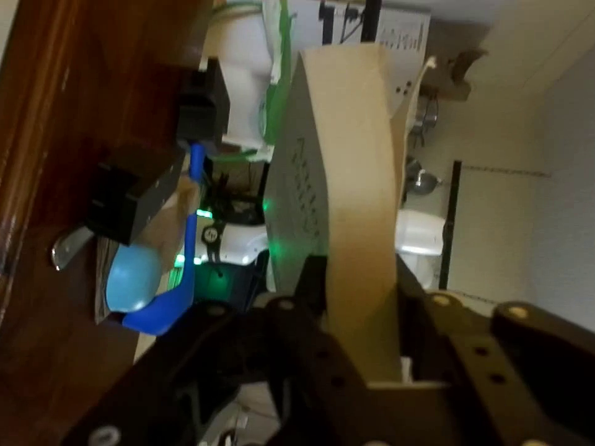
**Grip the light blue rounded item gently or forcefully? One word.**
Gently

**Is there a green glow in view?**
Yes, a green glow is visible in the background.

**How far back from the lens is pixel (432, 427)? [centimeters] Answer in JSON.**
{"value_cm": 8.7}

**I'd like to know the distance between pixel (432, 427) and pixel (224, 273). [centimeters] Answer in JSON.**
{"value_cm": 134.9}

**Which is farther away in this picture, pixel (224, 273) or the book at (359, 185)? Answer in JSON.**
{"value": "pixel (224, 273)"}

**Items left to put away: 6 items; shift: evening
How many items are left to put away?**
There are 6 items left to put away.

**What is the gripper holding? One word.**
Book

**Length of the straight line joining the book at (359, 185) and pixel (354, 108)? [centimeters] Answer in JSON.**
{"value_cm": 2.7}

